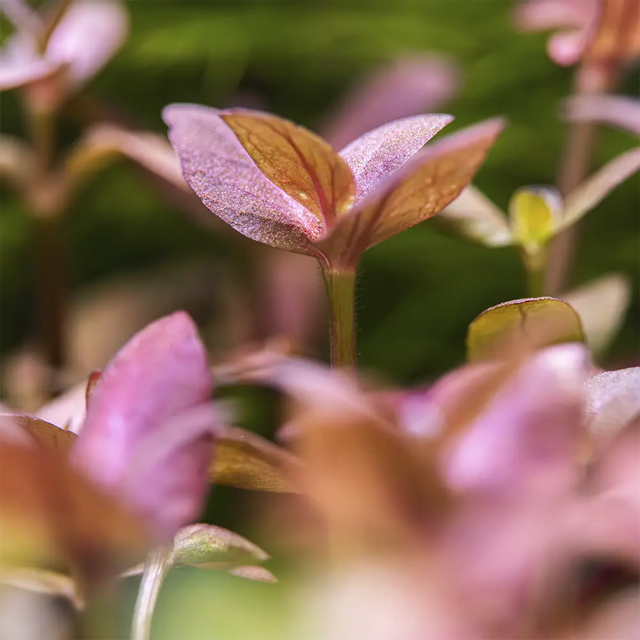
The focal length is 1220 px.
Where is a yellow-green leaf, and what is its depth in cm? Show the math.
Position in the image: (296, 161)
Edge pixels: (223, 111), (351, 206)
Size in pixels = sqrt((351 - 223)^2 + (206 - 111)^2) = 159 px
Real size ≈ 1.1 cm
Distance = focal length * real size / size in pixels = 1220 * 1.1 / 159 = 8.4 cm
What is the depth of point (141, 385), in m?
0.075
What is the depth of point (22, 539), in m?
0.071
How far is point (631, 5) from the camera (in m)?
0.114
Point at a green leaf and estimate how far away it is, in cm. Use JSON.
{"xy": [521, 327], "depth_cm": 8.6}
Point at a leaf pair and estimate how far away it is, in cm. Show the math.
Position in the image: (322, 178)
Edge pixels: (184, 171), (465, 184)
Size in pixels = sqrt((465 - 184)^2 + (184 - 171)^2) = 281 px
Real size ≈ 1.9 cm
Distance = focal length * real size / size in pixels = 1220 * 1.9 / 281 = 8.2 cm
